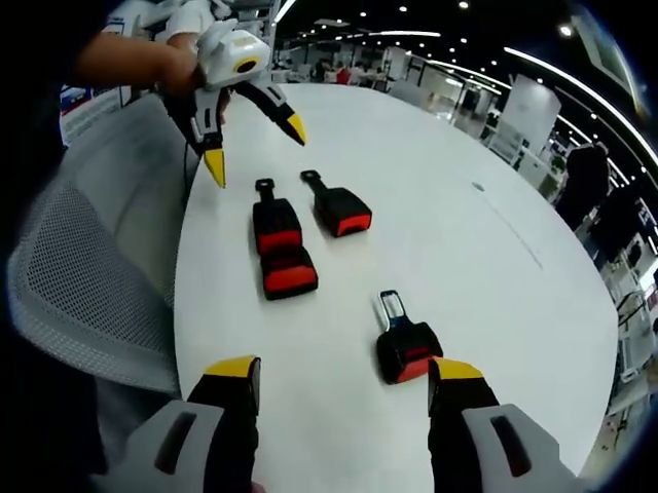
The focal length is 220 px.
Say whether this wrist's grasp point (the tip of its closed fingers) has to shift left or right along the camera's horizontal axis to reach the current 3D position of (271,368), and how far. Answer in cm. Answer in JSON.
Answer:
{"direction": "left", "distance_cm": 5.8}

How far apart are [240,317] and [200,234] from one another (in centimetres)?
13.0

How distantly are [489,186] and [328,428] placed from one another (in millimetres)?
643

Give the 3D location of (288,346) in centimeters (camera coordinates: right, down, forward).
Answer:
(-4.1, 8.1, 17.6)

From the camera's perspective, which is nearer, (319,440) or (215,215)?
(319,440)

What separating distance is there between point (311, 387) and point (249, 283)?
0.387 feet

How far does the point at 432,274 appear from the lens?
24.9 cm

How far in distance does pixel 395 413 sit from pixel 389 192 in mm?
317

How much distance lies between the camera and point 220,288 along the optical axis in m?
0.200

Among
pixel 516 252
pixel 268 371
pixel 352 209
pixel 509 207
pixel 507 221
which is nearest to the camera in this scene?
pixel 268 371

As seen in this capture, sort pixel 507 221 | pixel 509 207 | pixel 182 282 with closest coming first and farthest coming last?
1. pixel 182 282
2. pixel 507 221
3. pixel 509 207

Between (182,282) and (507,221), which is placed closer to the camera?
(182,282)

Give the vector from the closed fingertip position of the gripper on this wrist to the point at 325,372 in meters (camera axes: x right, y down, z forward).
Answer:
(-0.013, 0.038, 0.041)

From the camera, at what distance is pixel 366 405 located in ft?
0.494

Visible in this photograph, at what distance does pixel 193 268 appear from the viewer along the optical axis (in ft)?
0.685

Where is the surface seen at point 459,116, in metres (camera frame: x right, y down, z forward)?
(2.528, -2.829, 3.275)

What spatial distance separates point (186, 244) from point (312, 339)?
0.628ft

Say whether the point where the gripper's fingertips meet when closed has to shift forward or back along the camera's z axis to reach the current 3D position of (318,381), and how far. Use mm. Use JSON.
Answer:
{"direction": "forward", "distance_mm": 35}

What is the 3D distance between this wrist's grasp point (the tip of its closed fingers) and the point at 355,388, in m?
0.063

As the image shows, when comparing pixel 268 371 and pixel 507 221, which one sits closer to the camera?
pixel 268 371

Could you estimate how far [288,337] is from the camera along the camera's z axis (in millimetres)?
182

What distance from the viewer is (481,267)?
270 millimetres

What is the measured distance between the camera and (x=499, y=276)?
26.4 centimetres

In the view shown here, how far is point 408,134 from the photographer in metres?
0.615

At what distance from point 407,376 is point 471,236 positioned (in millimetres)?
262

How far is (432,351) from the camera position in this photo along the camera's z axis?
15.8 cm

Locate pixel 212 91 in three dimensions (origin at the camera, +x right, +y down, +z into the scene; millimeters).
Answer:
(-146, -194, 174)
